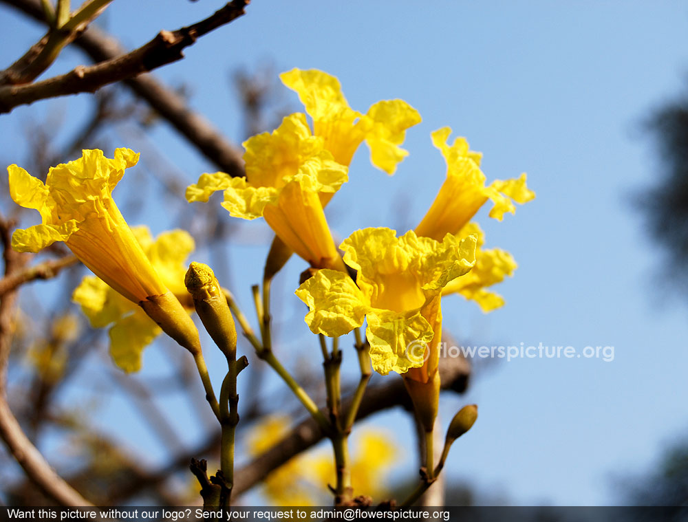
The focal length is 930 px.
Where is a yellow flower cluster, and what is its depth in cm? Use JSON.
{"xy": [301, 225], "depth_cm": 23.7}
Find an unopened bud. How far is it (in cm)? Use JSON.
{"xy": [212, 307], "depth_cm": 21.1}
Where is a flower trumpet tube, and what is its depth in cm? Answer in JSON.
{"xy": [98, 233], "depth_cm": 22.0}
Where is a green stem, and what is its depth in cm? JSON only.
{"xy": [228, 427], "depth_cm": 20.6}
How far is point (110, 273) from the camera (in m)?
0.225
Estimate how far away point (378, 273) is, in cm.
22.4
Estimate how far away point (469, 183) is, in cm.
25.1
